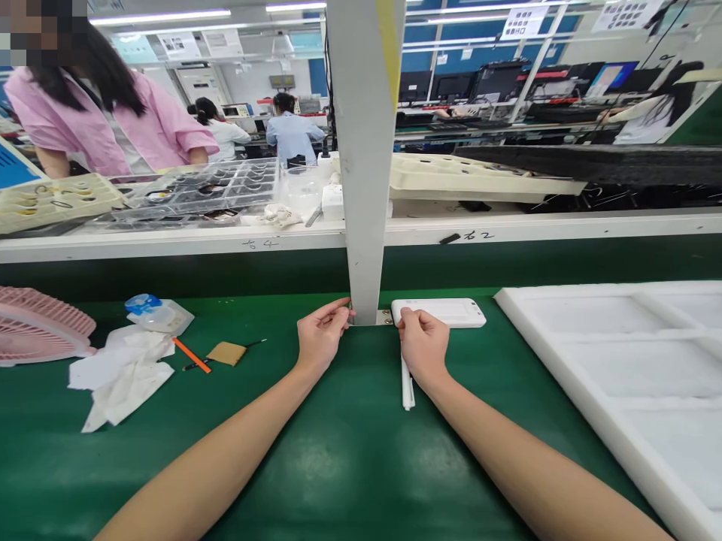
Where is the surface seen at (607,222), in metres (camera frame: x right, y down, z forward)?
(0.310, -0.081, 0.321)

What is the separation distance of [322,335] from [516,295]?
0.356 meters

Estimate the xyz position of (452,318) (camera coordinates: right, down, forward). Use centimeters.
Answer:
(15.0, 10.5, 40.5)

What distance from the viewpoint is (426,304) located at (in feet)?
1.416

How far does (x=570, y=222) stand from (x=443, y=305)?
23.0cm

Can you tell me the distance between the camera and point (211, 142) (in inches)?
35.42

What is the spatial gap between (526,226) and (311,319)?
32.9 centimetres

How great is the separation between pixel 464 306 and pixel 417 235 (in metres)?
0.223

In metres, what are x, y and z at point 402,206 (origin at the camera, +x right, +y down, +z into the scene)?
(0.064, -0.133, 0.370)

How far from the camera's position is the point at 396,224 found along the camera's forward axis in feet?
0.964

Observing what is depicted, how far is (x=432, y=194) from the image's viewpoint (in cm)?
26.7

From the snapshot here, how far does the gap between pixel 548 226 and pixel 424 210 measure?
0.155 metres

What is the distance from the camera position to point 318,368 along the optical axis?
31.5 centimetres

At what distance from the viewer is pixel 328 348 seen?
12.54 inches

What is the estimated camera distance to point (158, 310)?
0.354 meters

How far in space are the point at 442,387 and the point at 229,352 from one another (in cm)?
32.4

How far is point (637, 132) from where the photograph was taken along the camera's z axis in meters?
2.315

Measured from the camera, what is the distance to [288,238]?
0.289m
